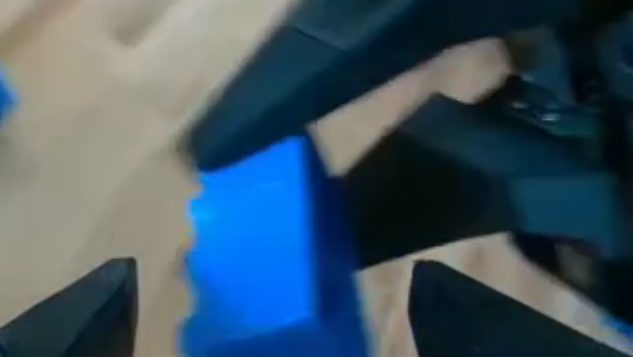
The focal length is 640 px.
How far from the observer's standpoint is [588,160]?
14.7 cm

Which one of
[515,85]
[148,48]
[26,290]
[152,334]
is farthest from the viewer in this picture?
[148,48]

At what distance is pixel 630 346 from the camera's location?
1.801ft

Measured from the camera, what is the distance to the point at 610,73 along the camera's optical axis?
14.7 centimetres

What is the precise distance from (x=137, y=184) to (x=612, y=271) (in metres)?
0.235

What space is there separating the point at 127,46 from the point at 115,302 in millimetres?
310

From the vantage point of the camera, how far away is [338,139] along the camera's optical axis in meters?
0.444

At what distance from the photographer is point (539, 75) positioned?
6.31 inches

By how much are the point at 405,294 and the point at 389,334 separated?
0.107 ft

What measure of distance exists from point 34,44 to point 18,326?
295 millimetres

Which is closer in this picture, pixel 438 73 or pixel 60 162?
pixel 60 162

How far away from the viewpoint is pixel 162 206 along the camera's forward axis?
0.336m

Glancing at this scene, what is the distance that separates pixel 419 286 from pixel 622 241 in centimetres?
7.9

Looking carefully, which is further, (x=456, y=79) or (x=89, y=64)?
(x=456, y=79)

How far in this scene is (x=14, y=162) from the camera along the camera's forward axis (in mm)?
295

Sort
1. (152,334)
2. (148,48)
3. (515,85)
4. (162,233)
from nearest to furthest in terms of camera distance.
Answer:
(515,85) < (152,334) < (162,233) < (148,48)

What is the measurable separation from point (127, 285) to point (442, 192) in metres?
0.083

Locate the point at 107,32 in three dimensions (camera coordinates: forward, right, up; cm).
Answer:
(36.2, -12.3, 8.6)

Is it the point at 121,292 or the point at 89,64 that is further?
the point at 89,64

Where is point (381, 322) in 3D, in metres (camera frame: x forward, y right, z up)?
(0.397, 0.038, -0.088)

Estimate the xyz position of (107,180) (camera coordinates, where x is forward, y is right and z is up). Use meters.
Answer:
(0.322, -0.109, -0.001)

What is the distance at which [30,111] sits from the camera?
1.022 feet

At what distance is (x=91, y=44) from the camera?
351 millimetres
